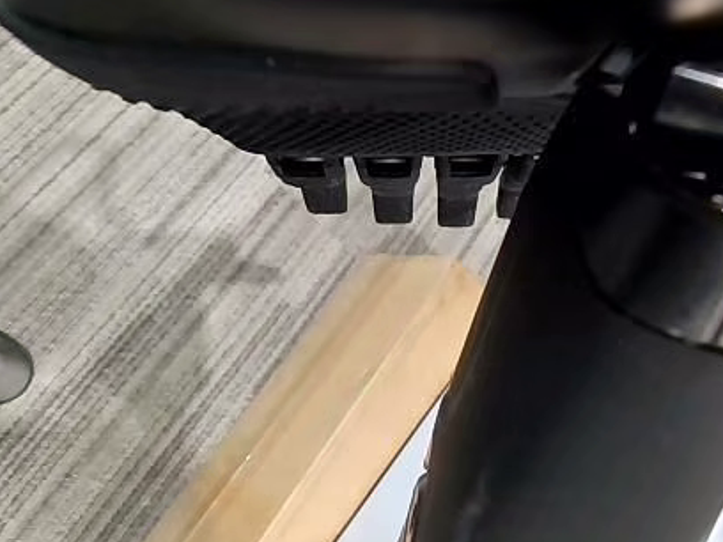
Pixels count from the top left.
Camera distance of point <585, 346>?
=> 6.4 cm
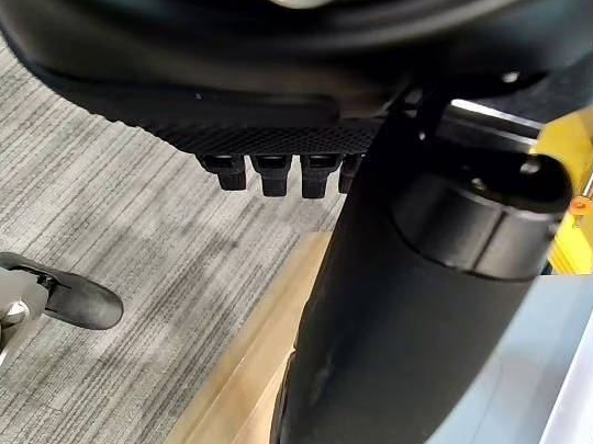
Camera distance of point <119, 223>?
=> 58.0 cm
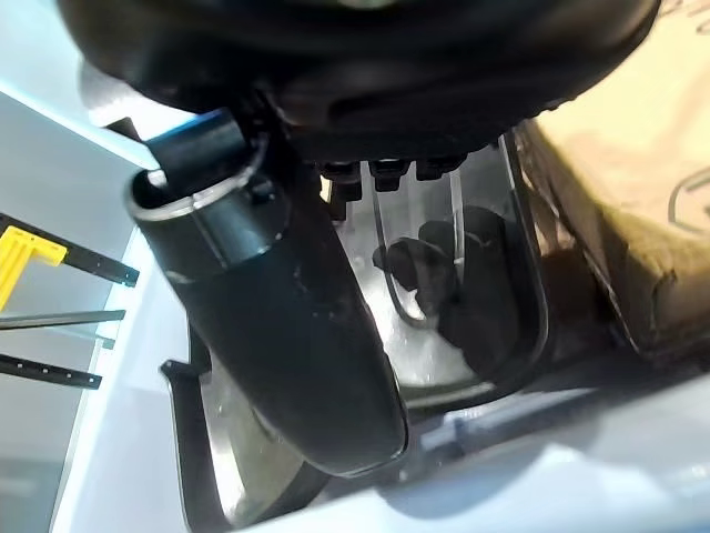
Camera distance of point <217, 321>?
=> 5.6 cm
